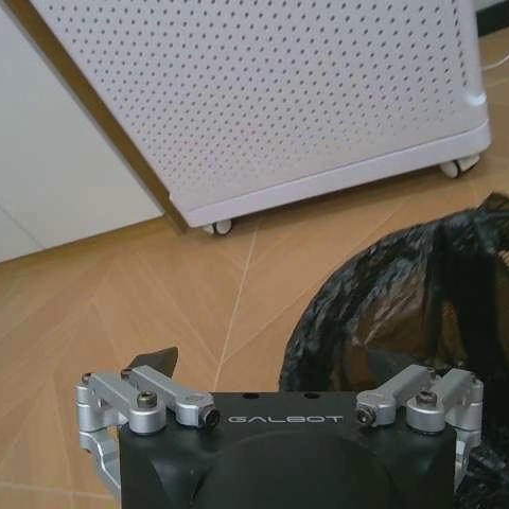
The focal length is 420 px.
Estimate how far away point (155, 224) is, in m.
1.06
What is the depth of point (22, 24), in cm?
68.2
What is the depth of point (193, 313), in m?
0.77
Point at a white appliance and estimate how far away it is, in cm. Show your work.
Pixel: (270, 95)
Edges: (115, 117), (488, 117)
Span in the image = 488 − 115 = 373 px
True span ≈ 61.3 cm
Depth = focal length × true span / span in the image = 420 × 61.3 / 373 = 69.0 cm
